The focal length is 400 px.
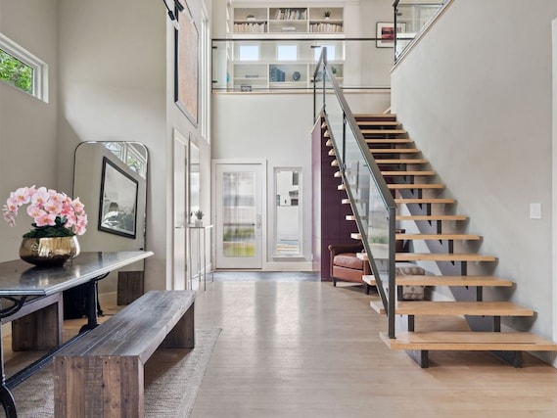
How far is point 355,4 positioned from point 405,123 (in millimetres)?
4334

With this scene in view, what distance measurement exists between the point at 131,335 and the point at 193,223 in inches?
155

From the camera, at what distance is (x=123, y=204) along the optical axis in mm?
4541

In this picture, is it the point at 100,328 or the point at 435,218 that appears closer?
the point at 100,328

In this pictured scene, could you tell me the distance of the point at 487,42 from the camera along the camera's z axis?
152 inches

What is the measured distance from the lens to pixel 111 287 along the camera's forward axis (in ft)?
15.2

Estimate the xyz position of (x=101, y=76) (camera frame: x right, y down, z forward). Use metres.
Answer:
(-2.07, -1.55, 4.63)

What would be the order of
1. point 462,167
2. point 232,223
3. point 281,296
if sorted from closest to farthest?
point 462,167
point 281,296
point 232,223

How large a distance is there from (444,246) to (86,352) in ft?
11.9

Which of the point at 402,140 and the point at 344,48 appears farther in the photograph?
the point at 344,48

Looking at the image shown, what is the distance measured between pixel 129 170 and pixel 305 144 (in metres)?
4.42

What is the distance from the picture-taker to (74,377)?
1850 mm

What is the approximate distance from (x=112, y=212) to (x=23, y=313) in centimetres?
188

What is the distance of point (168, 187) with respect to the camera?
4.72 metres

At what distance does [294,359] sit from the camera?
3.08 m

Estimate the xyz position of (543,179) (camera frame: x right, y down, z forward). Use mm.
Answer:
(1972, -218, 3058)

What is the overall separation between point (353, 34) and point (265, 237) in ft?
16.1

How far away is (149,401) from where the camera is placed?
2.35 m

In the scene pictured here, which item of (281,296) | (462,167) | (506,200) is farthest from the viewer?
(281,296)

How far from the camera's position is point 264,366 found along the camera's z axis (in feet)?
9.64

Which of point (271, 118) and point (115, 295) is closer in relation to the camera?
point (115, 295)

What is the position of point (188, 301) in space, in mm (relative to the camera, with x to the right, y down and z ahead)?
(-692, 714, 3061)

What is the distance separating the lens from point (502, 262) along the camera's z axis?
3575 millimetres
